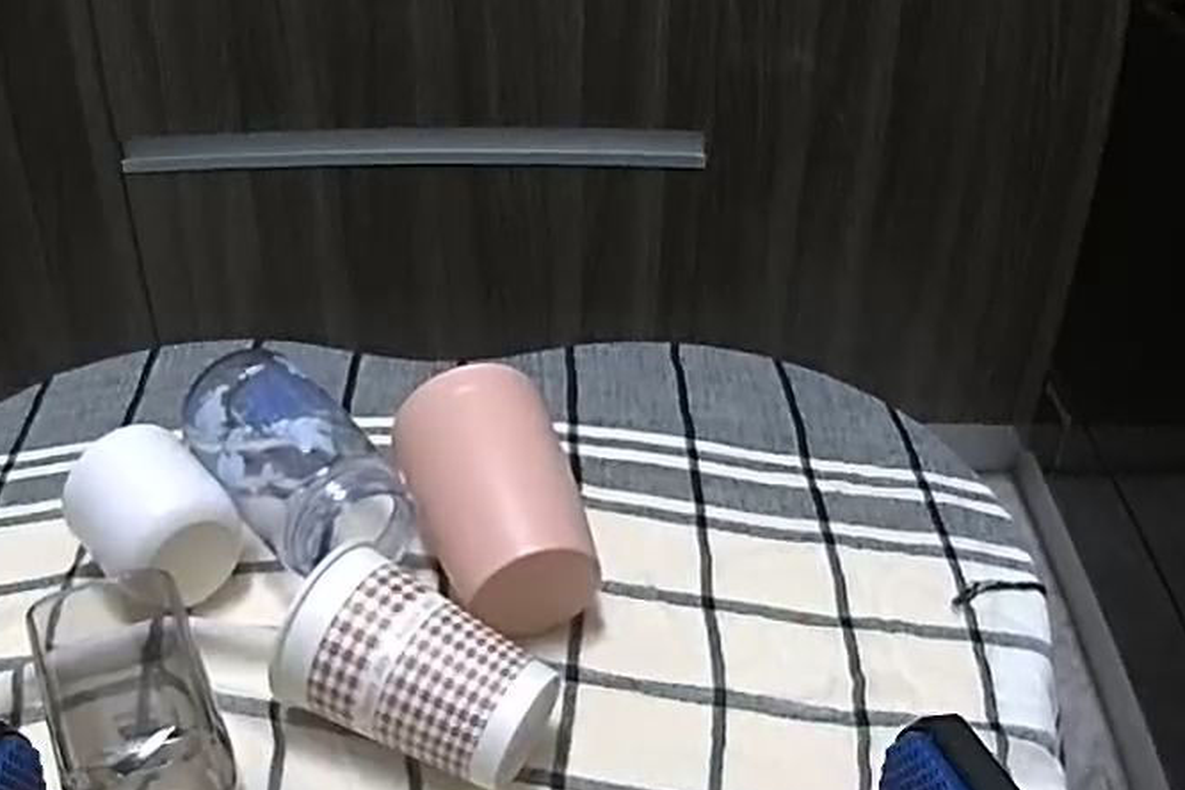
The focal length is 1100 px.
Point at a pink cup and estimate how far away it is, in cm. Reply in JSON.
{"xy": [499, 507], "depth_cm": 45.4}
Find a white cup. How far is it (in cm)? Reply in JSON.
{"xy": [143, 499], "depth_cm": 46.2}
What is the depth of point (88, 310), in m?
1.21
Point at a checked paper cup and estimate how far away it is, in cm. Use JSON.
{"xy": [379, 652], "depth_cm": 39.3}
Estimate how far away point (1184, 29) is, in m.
0.75
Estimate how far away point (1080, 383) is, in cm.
101.9
